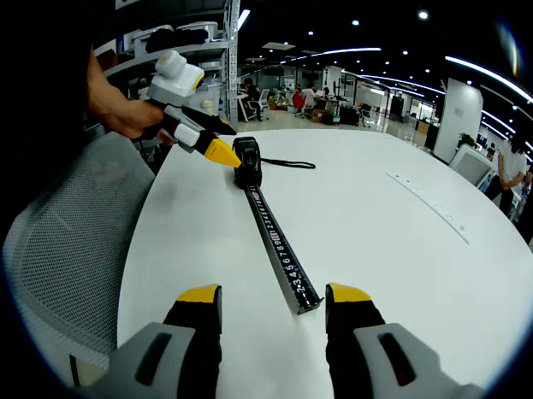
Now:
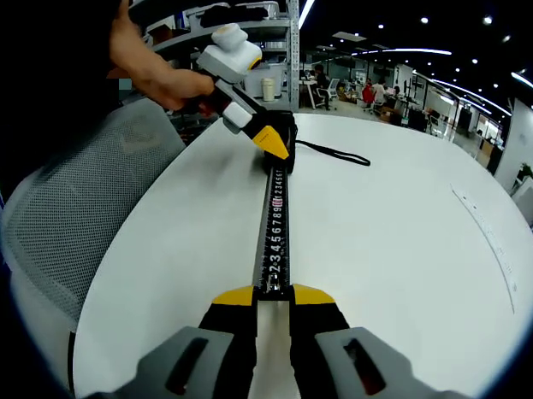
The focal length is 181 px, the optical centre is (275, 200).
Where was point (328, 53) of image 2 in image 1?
[257, 64]
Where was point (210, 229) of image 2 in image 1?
[214, 236]
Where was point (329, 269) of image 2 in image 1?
[312, 240]
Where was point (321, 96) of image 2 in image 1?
[252, 108]
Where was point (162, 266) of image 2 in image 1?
[187, 274]
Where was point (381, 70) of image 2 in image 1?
[310, 74]
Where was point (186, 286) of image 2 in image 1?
[217, 281]
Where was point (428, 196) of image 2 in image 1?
[366, 181]
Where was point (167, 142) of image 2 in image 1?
[138, 171]
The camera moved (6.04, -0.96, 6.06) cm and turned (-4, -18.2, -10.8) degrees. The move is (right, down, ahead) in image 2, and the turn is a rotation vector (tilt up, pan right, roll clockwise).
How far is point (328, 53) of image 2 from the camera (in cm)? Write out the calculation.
Same point in image 1: (257, 64)
Lens distortion: too large to triangulate
Depth by eye: about 398.5 cm
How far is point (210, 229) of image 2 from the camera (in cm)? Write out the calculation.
Same point in image 1: (214, 236)
Lens distortion: small
With the camera's turn undone = (214, 236) rotated by (4, 18.2, 10.8) degrees = (270, 215)
Shift in x = 270 - 210 = 60 px
Pixels from centre = 270 - 275 = -5 px
Depth = (focal length * move right - pixels from centre * move ahead) / shift = (181 * 6.04 - (-5) * 6.06) / 60 = (1093.24 - (-30.3)) / 60 = 1123.54 / 60 = 18.7 cm
